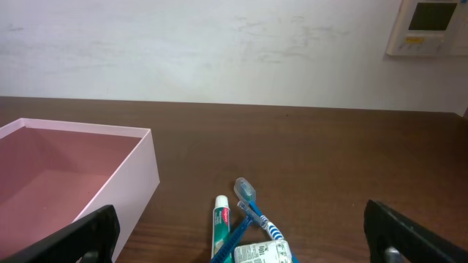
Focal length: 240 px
For the toothpaste tube at 221,226, give the up-or-down offset from the gripper's boresight in the wrist image.
Answer:
down: 14 cm
Operator question: is the toothpaste tube at 221,226 to the gripper's left in this view?
Answer:
yes
Camera-to-toothpaste tube at 221,226 range?
Answer:
27 cm
